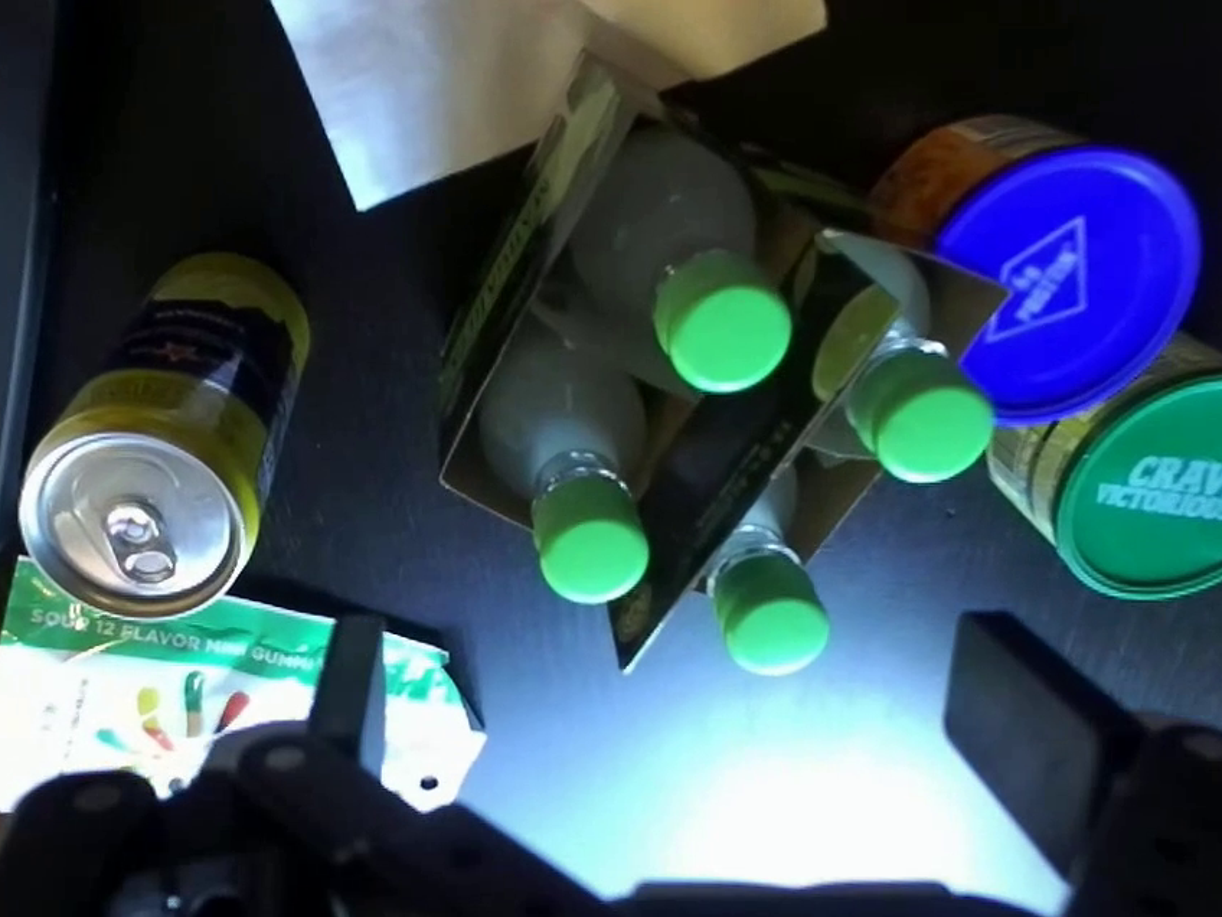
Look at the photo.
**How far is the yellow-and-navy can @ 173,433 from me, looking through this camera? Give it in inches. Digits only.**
9.7

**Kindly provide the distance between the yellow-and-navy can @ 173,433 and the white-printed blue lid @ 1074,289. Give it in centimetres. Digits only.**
26.9

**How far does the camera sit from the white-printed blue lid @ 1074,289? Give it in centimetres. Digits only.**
32.2

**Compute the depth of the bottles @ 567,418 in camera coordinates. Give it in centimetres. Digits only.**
28.1

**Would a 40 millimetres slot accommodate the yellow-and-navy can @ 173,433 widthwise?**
No.

